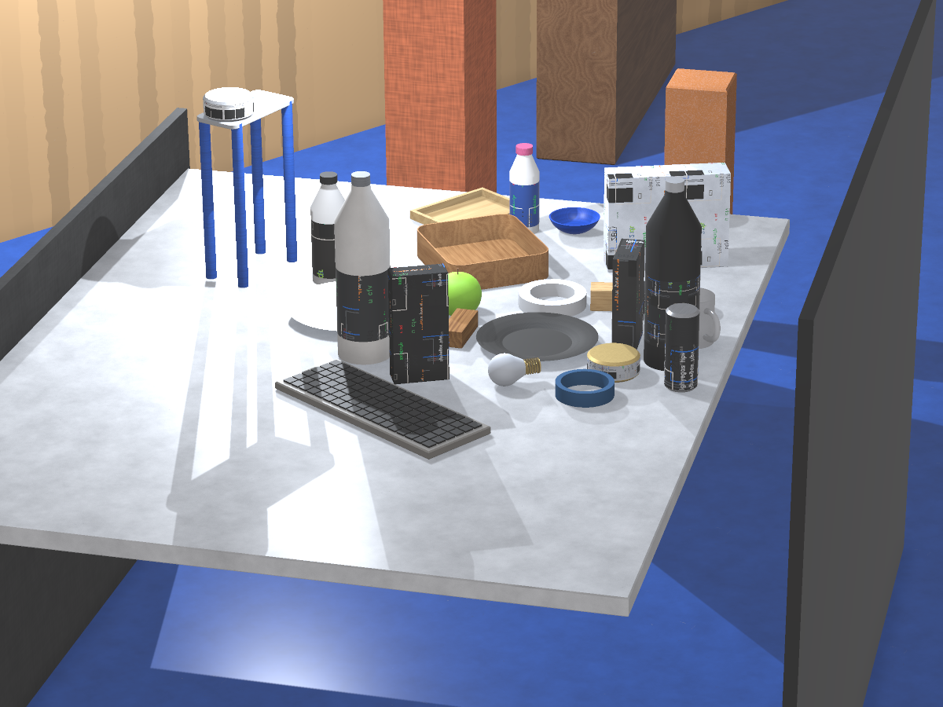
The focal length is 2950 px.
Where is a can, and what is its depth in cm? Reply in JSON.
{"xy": [615, 360], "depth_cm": 467.7}
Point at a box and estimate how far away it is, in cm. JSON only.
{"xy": [419, 324], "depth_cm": 465.0}
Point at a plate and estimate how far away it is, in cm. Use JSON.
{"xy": [537, 335], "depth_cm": 484.7}
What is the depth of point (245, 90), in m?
4.981
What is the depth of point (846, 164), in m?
7.432
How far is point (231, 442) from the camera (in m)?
4.494
